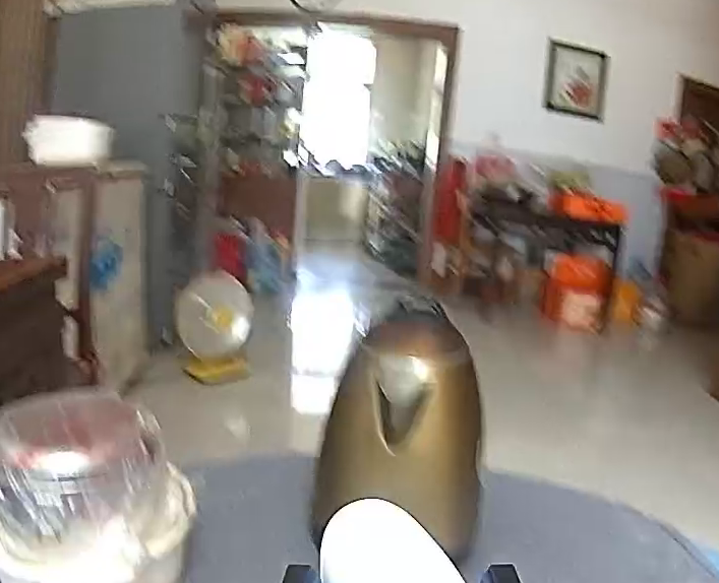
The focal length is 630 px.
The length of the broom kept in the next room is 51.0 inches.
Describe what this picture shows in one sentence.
A gold kettle stands on a grey round-edged table in a cluttered room with a shiny floor and an open doorway behind it.

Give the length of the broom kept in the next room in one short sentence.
The broom is 51.0 inches long.

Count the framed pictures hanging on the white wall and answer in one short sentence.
There is one framed picture on the wall.

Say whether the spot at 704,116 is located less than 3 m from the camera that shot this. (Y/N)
N.

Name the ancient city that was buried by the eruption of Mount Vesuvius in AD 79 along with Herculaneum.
Pompeii

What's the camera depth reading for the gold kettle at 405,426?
Approx. 0.44 m.

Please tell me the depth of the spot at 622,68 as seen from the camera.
Approx. 4.05 m.

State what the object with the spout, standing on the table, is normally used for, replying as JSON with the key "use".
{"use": "boiling and pouring water"}

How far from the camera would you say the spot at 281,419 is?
Approx. 2.12 m.

